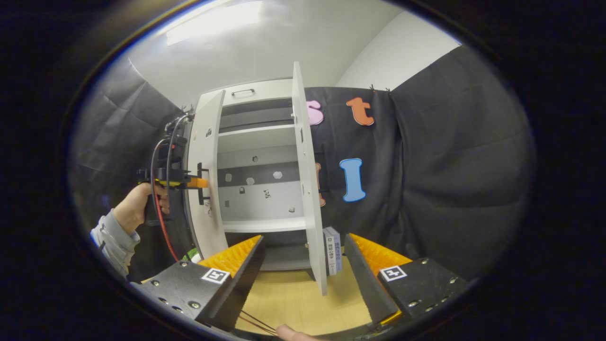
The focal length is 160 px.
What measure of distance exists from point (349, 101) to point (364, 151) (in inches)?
17.40

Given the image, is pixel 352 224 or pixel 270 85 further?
pixel 352 224

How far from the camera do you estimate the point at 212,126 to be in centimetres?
37.0

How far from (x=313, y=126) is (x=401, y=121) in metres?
0.678

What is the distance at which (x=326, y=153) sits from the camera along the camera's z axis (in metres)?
0.943

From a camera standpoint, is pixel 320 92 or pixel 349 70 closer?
pixel 320 92

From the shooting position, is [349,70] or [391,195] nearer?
[391,195]

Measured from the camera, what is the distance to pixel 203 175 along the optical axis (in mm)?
380

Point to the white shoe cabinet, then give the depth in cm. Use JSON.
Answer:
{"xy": [258, 97], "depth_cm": 58.5}

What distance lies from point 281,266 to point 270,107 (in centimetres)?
86.1

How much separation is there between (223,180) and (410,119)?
132.2 centimetres

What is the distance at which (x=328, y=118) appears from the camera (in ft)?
3.148

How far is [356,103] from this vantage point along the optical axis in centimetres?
96.5

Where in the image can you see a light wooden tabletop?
[294, 296]

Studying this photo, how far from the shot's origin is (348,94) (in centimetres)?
98.6

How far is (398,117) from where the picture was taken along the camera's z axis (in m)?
0.927

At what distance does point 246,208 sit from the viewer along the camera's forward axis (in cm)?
80.5

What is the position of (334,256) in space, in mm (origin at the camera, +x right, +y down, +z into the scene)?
(141, 433, 596)

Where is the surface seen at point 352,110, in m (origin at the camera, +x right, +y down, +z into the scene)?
(0.345, -0.524, 0.962)
